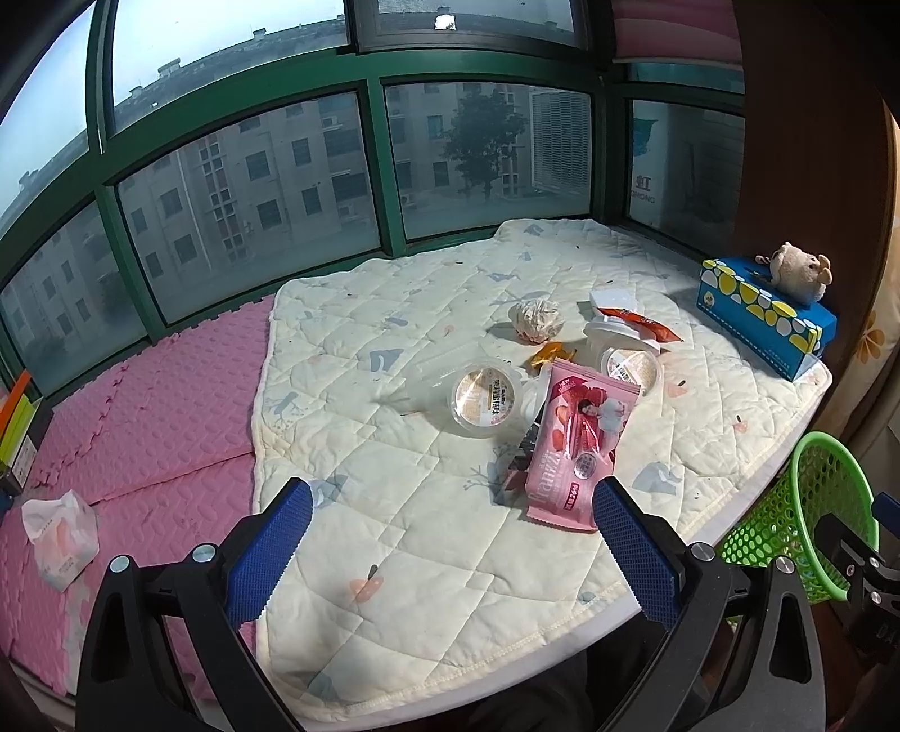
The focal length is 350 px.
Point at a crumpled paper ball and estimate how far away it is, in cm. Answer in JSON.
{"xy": [537, 321], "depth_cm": 39.8}
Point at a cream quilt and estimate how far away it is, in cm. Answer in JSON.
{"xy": [392, 507], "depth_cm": 27.0}
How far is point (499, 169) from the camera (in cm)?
71.2
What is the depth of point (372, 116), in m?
0.520
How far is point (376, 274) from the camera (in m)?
0.646
